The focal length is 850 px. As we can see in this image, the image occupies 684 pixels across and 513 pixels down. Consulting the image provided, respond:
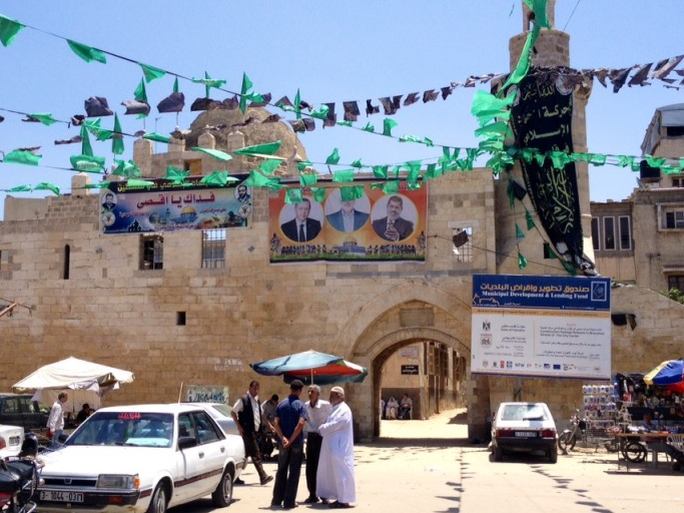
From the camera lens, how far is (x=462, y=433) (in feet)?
83.7

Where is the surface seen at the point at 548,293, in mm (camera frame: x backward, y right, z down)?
(-19089, 4635, 821)

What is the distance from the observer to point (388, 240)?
842 inches

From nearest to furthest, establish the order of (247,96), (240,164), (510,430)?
1. (247,96)
2. (510,430)
3. (240,164)

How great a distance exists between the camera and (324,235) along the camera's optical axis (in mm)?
21745

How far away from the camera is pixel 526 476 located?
44.4 feet

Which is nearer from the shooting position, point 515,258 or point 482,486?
point 482,486

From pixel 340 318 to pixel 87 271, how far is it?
7.24 m

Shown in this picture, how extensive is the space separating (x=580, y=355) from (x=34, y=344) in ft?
47.3

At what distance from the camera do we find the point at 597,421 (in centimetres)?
1801

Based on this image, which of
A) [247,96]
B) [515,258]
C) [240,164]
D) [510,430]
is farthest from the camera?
[240,164]

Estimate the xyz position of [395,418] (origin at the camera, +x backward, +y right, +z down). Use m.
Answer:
(-34.86, 2.18, 6.63)

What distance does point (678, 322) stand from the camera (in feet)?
65.3

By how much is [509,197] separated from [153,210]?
9306 millimetres

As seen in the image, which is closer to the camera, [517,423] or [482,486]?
[482,486]

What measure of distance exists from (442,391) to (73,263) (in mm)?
26088

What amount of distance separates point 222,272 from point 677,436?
12115mm

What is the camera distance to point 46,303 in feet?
76.9

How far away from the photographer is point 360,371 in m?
17.9

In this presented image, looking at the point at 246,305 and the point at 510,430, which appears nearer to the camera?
the point at 510,430

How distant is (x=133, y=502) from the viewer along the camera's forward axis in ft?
25.2

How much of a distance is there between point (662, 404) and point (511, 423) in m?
2.98

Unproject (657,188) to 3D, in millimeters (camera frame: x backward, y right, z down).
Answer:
(-37513, 13931, -2985)
